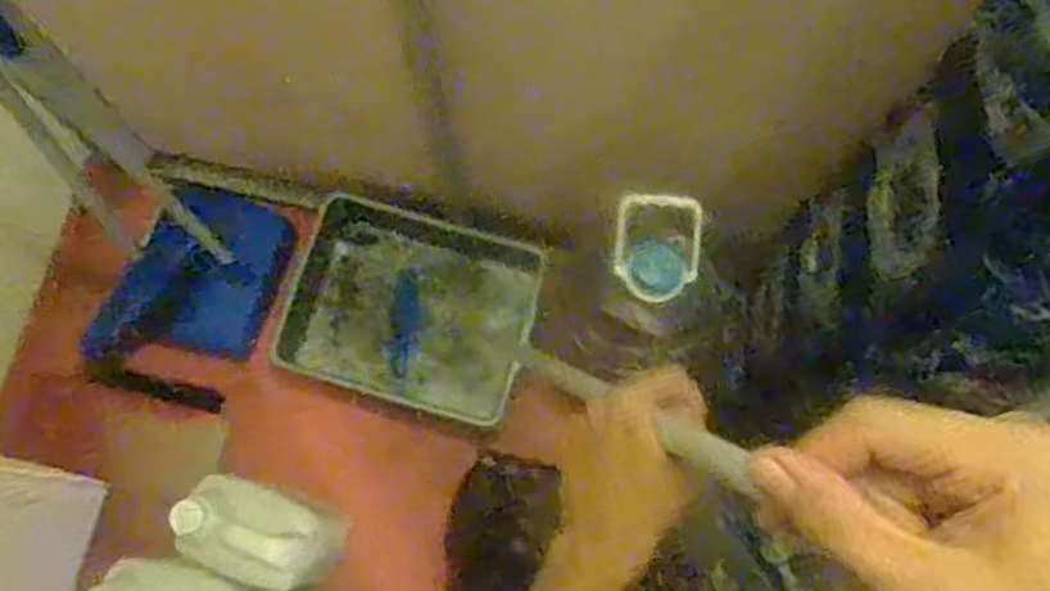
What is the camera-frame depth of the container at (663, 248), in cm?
114.3
